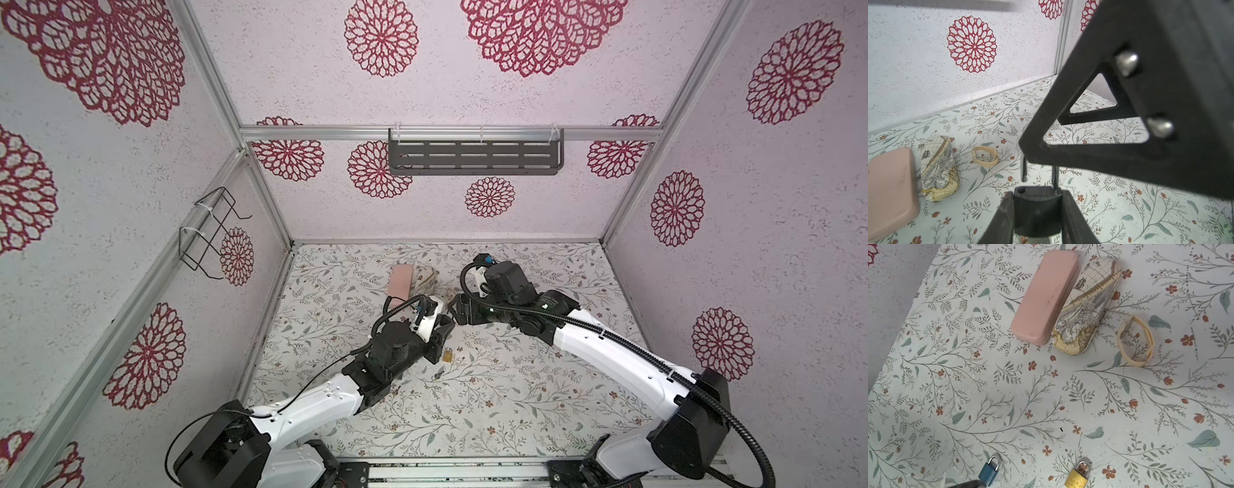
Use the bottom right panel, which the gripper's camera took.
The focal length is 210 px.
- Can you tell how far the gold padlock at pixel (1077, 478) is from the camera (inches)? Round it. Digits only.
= 11
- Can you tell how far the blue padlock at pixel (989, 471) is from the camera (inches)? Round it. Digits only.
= 13
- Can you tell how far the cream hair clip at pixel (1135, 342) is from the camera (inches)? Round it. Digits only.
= 13
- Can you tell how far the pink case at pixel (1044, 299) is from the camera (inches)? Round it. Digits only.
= 14
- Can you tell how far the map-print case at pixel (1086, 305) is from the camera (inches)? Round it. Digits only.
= 13
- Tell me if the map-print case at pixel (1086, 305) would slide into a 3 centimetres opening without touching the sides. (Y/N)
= N.
